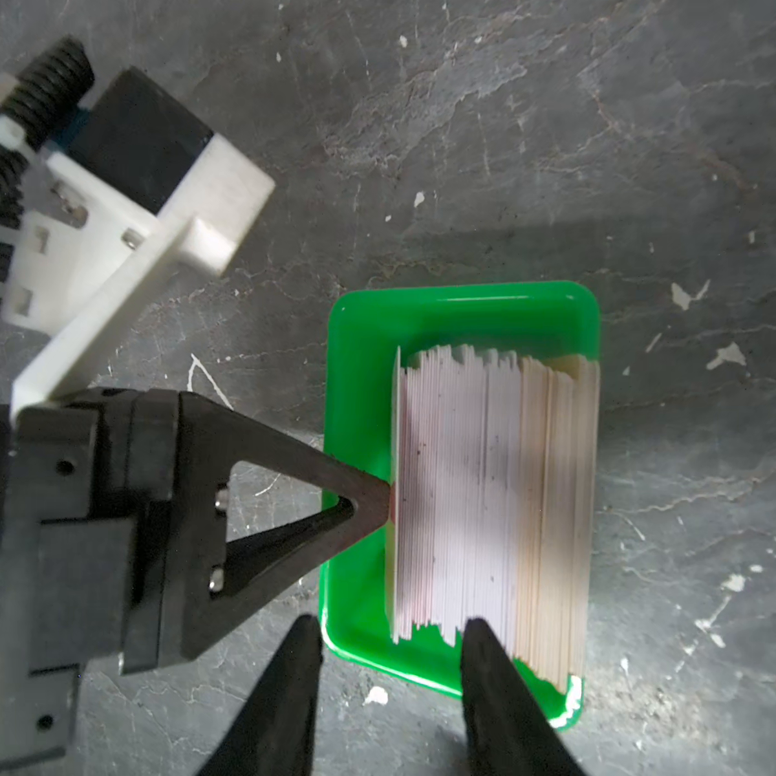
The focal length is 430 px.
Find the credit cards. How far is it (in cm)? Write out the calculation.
Location: (468, 483)
Opposite edges: (391, 512), (592, 522)
Apparent span = √((592 − 391)² + (522 − 512)²) = 201 px
Real span ≈ 6.2 cm
Distance from the camera = focal length × real span / apparent span = 430 × 6.2 / 201 = 13.3 cm
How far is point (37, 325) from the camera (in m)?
0.12
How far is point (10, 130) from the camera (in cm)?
10.1
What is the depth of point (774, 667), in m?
0.14
